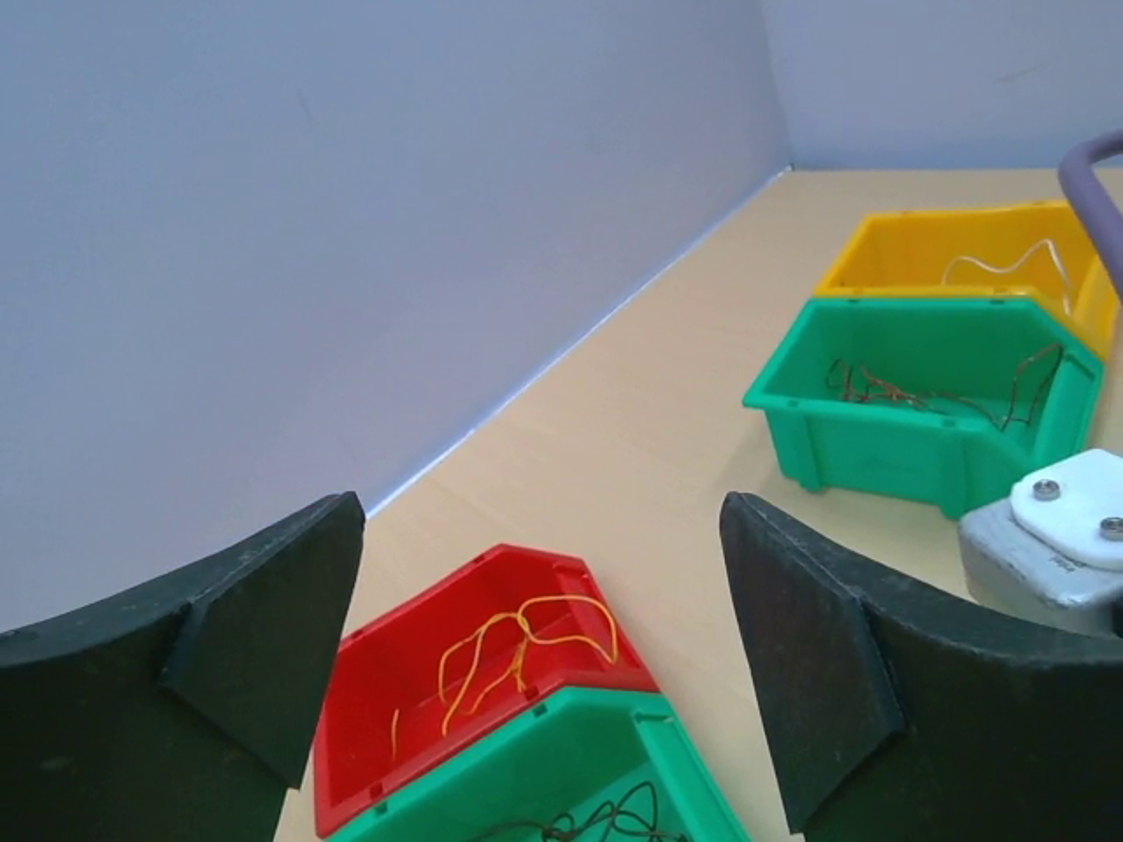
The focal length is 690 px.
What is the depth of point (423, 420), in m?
0.673
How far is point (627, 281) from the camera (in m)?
0.785
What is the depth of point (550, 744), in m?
0.337
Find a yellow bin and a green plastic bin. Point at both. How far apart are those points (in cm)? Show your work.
Yellow bin: pixel (1030, 249), depth ≈ 49.5 cm
Green plastic bin: pixel (957, 351), depth ≈ 45.9 cm
Gap across the image ≈ 10.9 cm
Depth gap = 49.5 − 45.9 = 3.6 cm
Total distance = √(gap across the image² + depth gap²) = √(10.9² + 3.6²) = 11.5 cm
